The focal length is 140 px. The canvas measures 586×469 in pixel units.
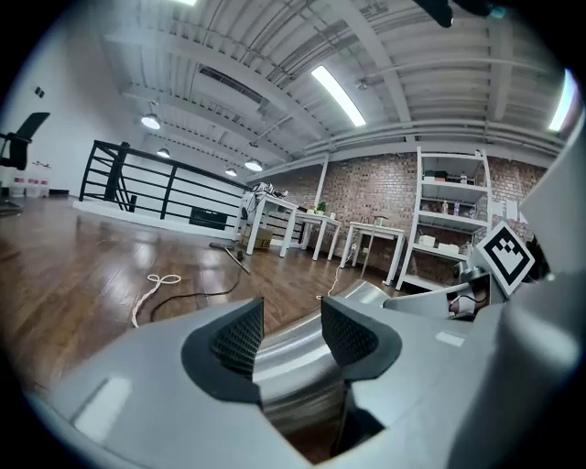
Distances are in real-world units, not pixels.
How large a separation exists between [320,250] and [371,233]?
55.91 inches

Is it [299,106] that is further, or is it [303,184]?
[303,184]

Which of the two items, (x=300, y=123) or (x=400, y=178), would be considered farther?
(x=300, y=123)

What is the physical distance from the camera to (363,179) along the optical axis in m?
2.604

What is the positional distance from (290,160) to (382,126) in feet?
10.486

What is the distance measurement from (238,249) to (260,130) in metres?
3.516

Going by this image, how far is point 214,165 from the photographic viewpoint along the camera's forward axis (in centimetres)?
510.4

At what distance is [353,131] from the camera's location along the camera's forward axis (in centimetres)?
234.6

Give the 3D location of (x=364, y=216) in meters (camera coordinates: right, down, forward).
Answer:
(1.402, -0.265, 2.476)

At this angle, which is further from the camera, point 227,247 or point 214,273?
point 227,247

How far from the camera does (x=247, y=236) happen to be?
1.891 metres

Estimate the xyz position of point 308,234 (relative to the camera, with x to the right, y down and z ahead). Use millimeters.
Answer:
(364, 87, 3175)

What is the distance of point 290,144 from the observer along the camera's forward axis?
150.11 inches

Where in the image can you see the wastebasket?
(293, 366)

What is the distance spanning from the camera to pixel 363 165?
261.9 centimetres

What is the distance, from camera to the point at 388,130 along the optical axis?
6.479ft

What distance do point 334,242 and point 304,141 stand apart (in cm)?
293.0

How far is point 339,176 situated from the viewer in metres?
3.055
